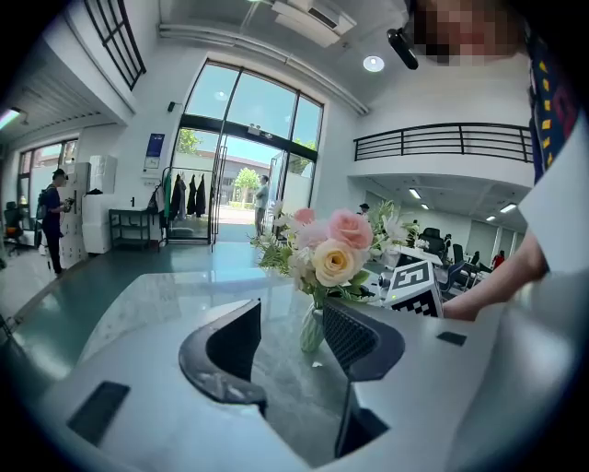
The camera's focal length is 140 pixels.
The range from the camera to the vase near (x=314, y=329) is 0.253 m.
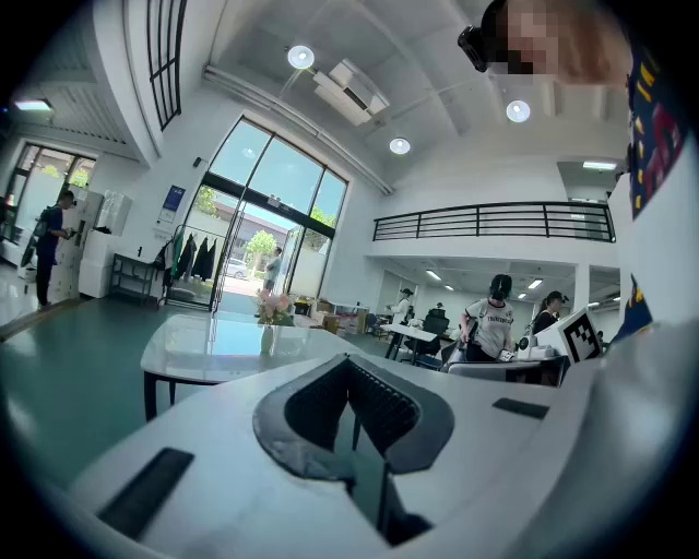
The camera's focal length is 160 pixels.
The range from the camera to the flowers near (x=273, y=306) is 0.679 m.
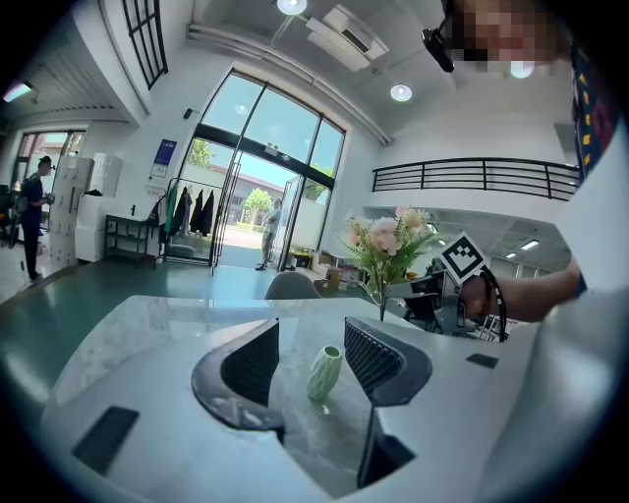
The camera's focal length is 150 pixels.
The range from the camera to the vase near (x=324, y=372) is 0.223 m.
